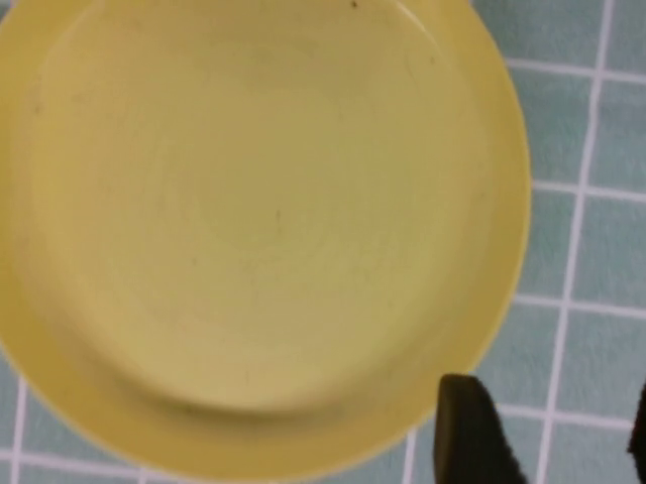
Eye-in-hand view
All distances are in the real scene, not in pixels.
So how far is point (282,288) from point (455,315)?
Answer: 7 centimeters.
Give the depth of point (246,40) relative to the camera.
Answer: 23 centimeters.
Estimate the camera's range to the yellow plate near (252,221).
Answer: 24 centimeters.
